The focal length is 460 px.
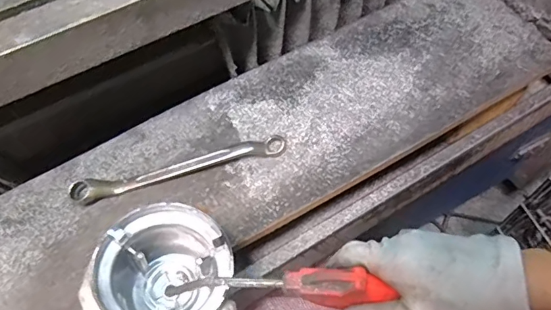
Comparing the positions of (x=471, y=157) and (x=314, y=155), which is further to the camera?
(x=471, y=157)

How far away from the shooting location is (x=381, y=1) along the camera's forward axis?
590mm

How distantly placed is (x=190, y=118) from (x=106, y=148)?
3.66 inches

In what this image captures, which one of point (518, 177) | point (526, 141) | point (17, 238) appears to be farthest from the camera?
point (518, 177)

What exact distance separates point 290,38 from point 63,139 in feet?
0.931

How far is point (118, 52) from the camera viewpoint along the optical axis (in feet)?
1.307

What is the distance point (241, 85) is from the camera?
1.748 ft

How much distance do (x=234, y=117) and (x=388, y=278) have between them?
288 mm

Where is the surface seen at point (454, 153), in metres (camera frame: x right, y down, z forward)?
(0.218, -0.002, 0.551)

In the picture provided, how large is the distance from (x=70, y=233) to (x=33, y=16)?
20.1 centimetres

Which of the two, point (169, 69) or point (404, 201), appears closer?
point (169, 69)

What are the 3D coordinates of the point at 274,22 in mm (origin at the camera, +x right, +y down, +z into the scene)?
(0, -149, 522)

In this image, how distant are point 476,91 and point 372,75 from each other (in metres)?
0.119

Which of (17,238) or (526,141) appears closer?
(17,238)

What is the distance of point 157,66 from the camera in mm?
479

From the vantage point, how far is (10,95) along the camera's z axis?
0.373 metres

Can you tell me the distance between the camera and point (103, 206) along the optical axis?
1.522ft

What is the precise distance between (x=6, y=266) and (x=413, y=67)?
1.553 ft

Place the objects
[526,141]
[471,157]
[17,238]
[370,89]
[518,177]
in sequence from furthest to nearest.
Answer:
1. [518,177]
2. [526,141]
3. [471,157]
4. [370,89]
5. [17,238]

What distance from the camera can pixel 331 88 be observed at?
20.73 inches

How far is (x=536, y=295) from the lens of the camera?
25.3cm

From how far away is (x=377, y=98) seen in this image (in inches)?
20.32

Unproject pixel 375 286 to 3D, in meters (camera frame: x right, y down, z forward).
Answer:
(0.062, 0.081, 0.280)
